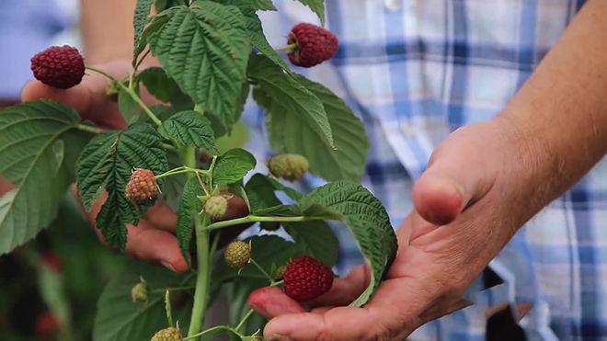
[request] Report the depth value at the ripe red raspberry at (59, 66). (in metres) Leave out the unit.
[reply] 0.649
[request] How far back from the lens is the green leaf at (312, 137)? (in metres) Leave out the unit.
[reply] 0.688
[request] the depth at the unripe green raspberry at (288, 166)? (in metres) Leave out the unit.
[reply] 0.664
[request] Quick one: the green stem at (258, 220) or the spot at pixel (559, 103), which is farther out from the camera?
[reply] spot at pixel (559, 103)
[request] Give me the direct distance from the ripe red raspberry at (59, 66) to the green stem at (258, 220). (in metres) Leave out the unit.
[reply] 0.113
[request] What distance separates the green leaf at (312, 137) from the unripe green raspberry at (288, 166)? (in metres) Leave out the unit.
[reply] 0.029
